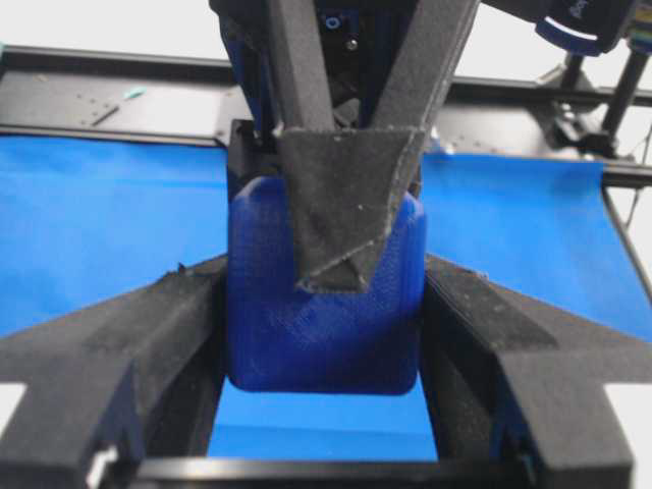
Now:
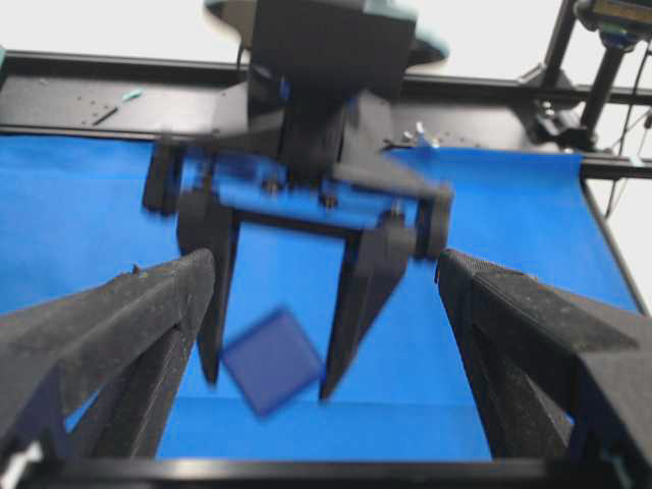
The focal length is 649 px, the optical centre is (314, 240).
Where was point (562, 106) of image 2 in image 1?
[583, 109]
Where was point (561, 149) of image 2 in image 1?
[581, 155]
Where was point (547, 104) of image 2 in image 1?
[566, 106]
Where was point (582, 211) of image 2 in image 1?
[602, 221]
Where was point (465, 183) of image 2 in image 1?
[480, 191]
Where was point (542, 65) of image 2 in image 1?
[562, 66]
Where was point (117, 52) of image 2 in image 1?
[120, 48]
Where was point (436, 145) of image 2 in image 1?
[450, 150]
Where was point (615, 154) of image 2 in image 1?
[638, 162]
